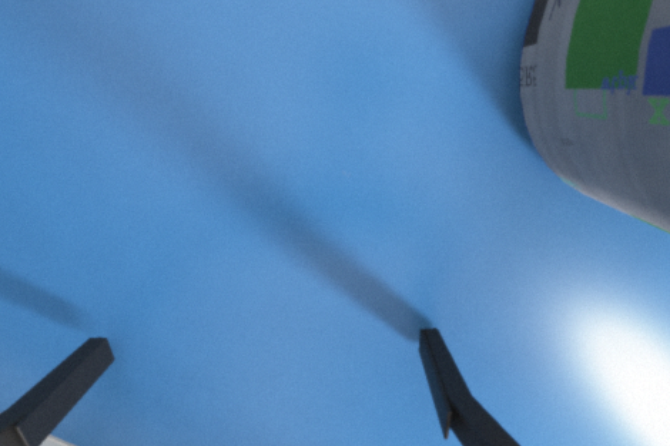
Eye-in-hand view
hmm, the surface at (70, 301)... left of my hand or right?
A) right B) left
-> B
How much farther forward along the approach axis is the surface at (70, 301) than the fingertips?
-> 7 mm
